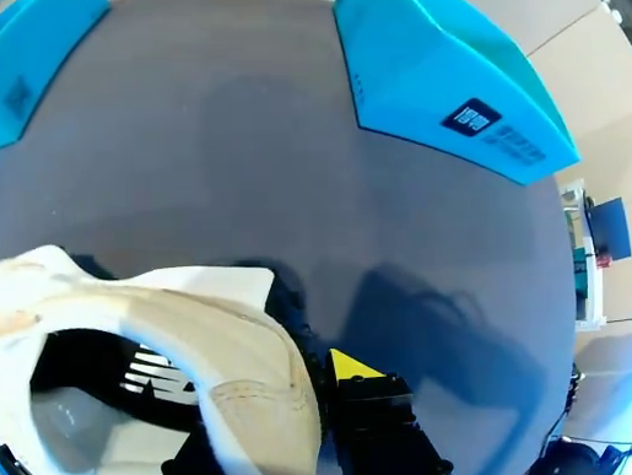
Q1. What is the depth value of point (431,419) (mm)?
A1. 203 mm

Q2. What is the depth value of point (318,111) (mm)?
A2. 240 mm

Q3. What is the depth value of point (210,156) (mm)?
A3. 196 mm

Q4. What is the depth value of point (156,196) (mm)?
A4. 175 mm

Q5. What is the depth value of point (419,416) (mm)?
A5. 200 mm

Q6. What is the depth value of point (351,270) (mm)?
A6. 211 mm

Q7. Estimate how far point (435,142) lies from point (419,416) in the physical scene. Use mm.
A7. 303 mm

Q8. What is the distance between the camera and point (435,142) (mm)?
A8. 271 mm

